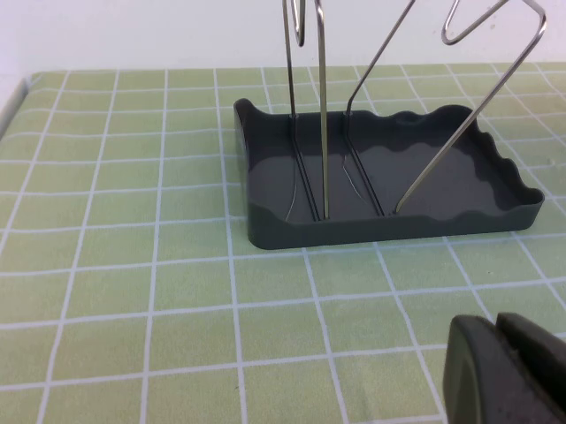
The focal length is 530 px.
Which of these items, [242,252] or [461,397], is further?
[242,252]

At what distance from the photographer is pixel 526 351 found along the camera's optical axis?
0.094 metres

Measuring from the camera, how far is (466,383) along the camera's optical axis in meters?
0.096

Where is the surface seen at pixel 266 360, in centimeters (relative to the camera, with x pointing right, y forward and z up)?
(-0.7, 30.0, -8.0)

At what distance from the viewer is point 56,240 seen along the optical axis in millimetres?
378

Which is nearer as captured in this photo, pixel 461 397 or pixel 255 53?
pixel 461 397

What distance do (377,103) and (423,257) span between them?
0.236 meters

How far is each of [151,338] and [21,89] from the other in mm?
384

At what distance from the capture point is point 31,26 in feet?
1.823

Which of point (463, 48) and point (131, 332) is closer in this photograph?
point (131, 332)

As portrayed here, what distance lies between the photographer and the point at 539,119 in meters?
0.531

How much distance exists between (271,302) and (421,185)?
0.589ft

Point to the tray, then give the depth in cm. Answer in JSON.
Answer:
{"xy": [460, 189], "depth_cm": 43.8}

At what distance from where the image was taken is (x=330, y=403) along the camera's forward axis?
28.0cm

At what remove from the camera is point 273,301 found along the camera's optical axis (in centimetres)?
33.6

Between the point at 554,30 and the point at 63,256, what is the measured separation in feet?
1.915

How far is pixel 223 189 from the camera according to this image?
17.00 inches

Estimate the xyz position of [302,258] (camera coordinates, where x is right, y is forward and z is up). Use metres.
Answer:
(0.015, 0.368, -0.027)
